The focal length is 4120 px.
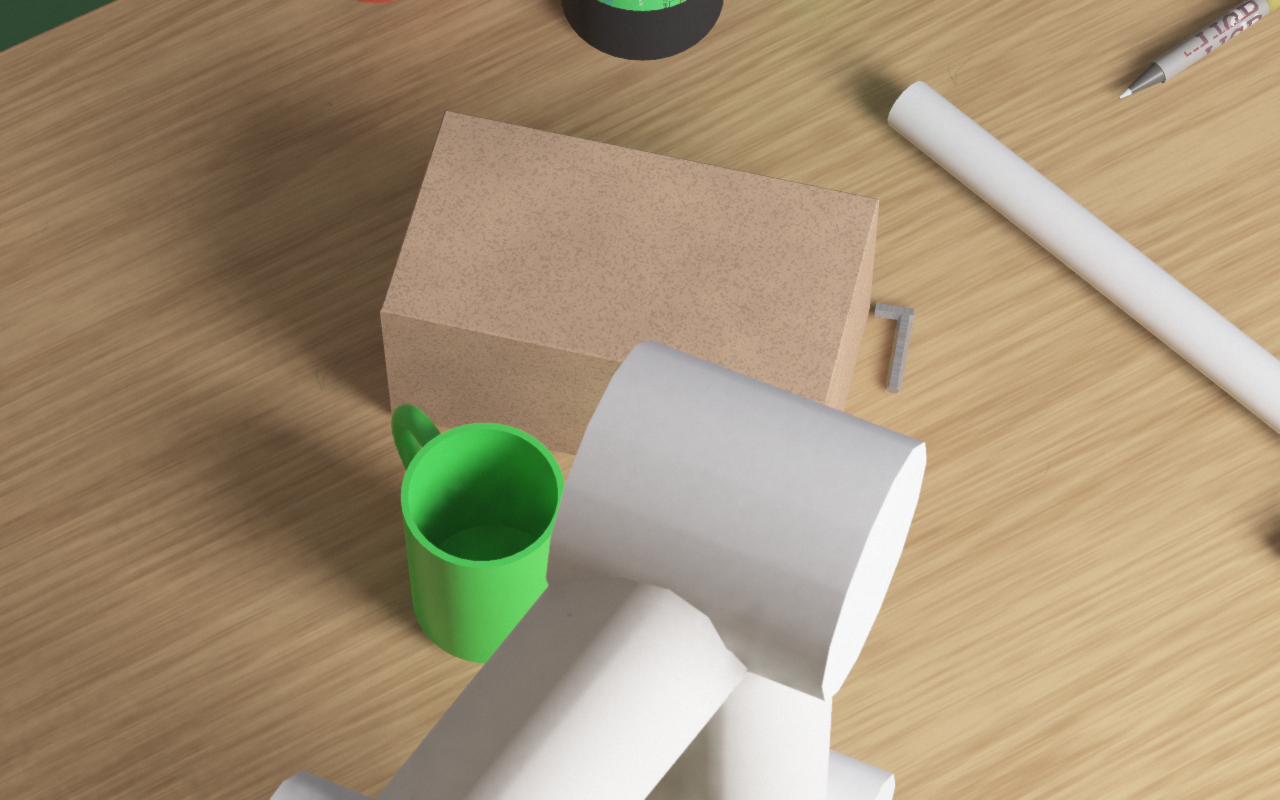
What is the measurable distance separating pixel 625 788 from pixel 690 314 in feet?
1.624

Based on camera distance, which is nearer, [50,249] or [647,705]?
[647,705]

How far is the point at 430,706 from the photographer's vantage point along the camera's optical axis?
172.7 centimetres

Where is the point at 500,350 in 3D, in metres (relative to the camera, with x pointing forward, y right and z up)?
(1.721, -0.058, 0.021)

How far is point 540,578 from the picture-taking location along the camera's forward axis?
1.688m

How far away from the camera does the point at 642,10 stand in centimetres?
185.2

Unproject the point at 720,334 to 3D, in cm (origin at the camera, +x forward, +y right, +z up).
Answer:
(171.0, 3.3, 2.7)

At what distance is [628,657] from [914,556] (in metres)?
0.543

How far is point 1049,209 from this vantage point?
5.963ft

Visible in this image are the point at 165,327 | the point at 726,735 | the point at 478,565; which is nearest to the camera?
the point at 726,735

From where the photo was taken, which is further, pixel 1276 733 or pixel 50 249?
pixel 50 249

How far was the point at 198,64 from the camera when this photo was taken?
1887 millimetres

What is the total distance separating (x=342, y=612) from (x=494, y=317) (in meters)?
0.145

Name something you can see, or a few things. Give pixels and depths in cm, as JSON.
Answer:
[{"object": "marker", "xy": [1202, 43], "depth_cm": 187.8}, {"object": "mug", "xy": [474, 519], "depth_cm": 175.9}]

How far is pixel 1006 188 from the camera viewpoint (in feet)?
5.989

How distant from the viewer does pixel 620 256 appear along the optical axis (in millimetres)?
1729

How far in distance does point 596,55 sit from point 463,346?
21.9 cm

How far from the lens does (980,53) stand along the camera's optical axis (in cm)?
188.9
